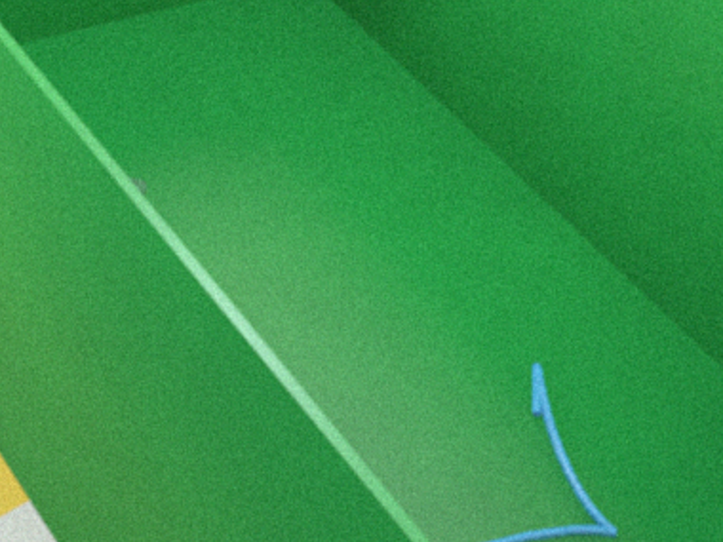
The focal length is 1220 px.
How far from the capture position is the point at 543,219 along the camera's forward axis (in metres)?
0.786

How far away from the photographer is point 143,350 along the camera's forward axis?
1.353ft

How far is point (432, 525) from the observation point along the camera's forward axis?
0.600 metres

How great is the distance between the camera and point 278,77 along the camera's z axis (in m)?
0.812

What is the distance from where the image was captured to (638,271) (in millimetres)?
761

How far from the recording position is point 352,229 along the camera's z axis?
0.730 m

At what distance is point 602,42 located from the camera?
72.6cm
